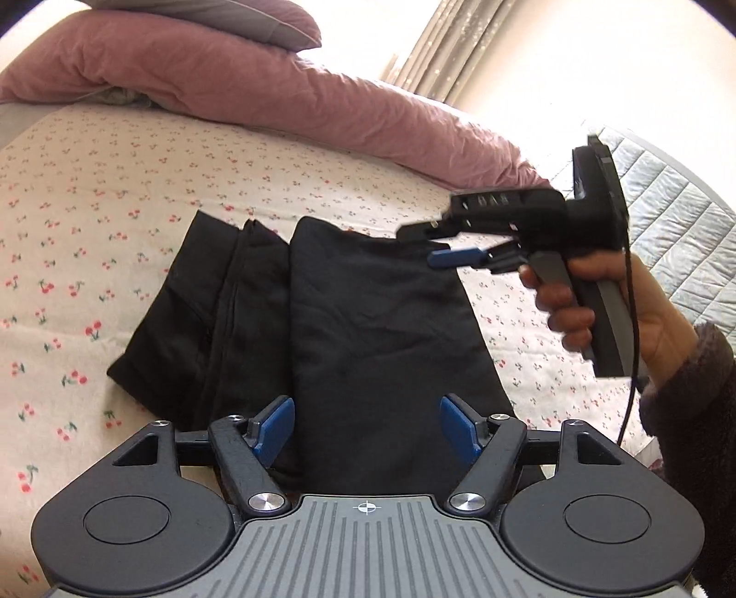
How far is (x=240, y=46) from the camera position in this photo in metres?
0.43

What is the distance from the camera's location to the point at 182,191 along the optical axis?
30.9 cm

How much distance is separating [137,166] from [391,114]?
518 millimetres

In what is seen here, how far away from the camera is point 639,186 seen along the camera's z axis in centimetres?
105.7

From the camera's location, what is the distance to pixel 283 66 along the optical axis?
1.565 ft

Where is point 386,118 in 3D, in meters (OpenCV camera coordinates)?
(0.035, -0.414, 0.634)

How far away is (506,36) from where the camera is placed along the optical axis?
1871 mm

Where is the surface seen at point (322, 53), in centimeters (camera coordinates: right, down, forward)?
(-33.0, -182.6, 185.8)

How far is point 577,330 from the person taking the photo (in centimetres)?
21.7

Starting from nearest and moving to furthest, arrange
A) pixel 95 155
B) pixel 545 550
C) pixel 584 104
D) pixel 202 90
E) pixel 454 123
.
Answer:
pixel 545 550, pixel 95 155, pixel 202 90, pixel 454 123, pixel 584 104

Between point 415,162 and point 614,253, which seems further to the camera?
point 415,162

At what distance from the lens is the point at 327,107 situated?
570 mm

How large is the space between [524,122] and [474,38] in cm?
97.2

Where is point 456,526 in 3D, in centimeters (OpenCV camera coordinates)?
(1.5, 3.7, 5.2)

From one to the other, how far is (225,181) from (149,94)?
34.7cm

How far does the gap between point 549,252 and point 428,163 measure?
24.41 inches

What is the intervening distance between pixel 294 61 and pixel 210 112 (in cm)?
17.7

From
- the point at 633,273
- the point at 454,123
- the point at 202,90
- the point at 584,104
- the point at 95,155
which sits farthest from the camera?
the point at 584,104

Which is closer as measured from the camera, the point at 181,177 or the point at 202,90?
the point at 181,177

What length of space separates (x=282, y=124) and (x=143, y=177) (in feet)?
1.17

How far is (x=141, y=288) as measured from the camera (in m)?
0.21

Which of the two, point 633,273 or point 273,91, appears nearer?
point 633,273

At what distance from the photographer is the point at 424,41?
1.86 meters
